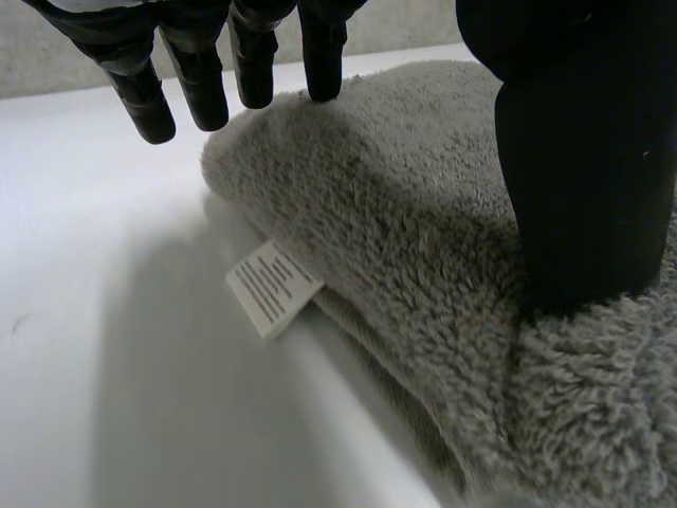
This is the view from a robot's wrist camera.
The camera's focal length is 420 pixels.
> How far does the camera sit from the spot at (227, 70)? Answer in m. No need to be exact.
Approx. 0.61m.
> the depth at the spot at (38, 56)? Answer in m. No need to be exact.
Approx. 0.51m.
> which one is more distant the spot at (43, 49) or the spot at (292, 66)
The spot at (292, 66).
> what depth is the spot at (447, 17) at
Answer in m. No need to be exact.
Approx. 0.70m.
> Find the real distance, not the image one, between the spot at (227, 70) and the spot at (38, 56). Answer in m. No need to be exact.
Approx. 0.23m.
